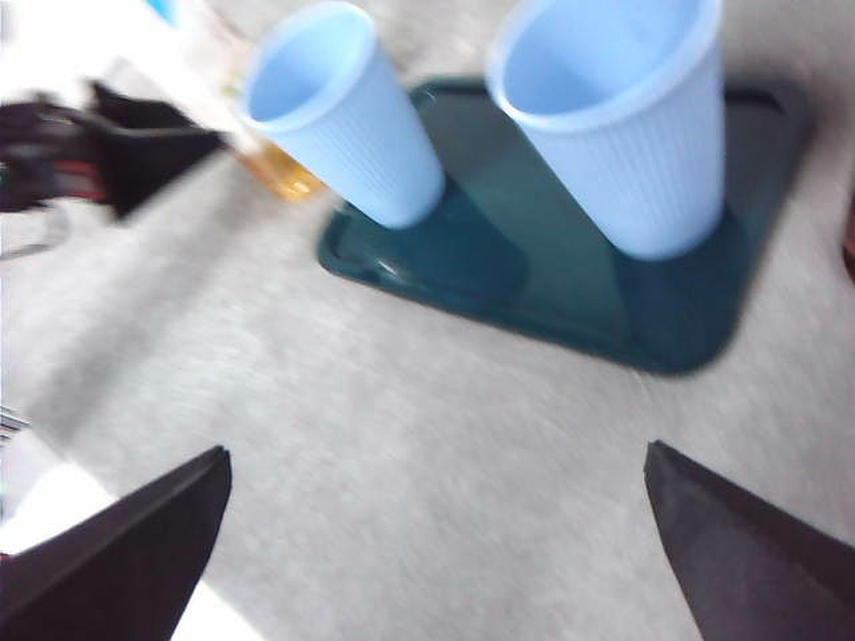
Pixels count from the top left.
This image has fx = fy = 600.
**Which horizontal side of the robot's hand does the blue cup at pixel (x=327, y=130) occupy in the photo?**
left

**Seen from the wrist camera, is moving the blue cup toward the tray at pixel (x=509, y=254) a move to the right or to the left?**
right

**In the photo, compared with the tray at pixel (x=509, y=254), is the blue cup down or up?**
up

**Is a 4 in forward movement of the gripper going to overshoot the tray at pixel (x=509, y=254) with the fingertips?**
no

